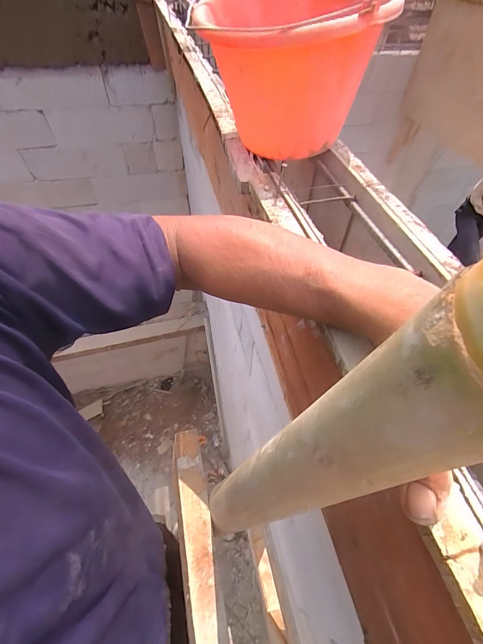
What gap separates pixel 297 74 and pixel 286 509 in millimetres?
449

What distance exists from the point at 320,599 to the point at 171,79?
2413mm

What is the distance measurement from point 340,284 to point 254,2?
0.47m

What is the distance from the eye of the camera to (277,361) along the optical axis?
0.53 metres

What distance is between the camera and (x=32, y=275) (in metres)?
0.21

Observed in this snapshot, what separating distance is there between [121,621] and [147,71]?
2.16m

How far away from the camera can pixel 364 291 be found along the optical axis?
209 mm

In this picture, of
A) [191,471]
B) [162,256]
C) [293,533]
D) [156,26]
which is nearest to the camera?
[162,256]

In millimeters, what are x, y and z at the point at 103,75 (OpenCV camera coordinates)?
(-743, -1329, 1646)

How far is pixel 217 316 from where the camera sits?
2170 mm

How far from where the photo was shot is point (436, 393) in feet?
0.35

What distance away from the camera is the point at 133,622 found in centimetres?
29.6

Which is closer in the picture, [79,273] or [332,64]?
[79,273]

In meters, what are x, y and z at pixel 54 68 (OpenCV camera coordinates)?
(-0.964, -1.307, 1.578)

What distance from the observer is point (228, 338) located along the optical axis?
218.2 cm

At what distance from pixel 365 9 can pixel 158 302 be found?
1.192 ft

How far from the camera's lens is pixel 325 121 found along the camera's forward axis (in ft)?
1.42

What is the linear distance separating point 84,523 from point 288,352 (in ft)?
1.06

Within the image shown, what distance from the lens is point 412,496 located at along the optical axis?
0.17 m

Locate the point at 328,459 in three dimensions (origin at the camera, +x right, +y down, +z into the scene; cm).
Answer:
(4.9, 7.8, 16.8)

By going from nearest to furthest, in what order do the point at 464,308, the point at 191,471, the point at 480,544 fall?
the point at 464,308 → the point at 480,544 → the point at 191,471

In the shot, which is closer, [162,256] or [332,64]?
[162,256]

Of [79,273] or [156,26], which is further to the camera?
[156,26]
